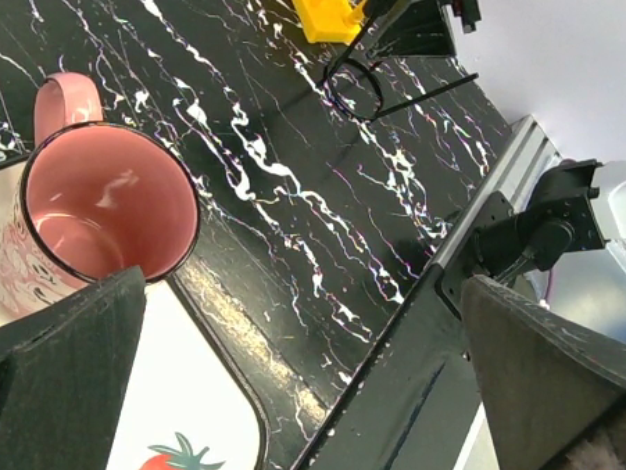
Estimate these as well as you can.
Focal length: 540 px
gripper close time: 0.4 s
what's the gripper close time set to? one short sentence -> The gripper close time is 0.4 s.
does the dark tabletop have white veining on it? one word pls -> Yes
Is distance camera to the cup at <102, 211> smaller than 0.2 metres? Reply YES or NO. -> NO
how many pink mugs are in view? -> just one
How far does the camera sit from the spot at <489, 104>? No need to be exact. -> 0.76 metres.
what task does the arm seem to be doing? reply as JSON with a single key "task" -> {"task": "handling a mug on or near a tray"}
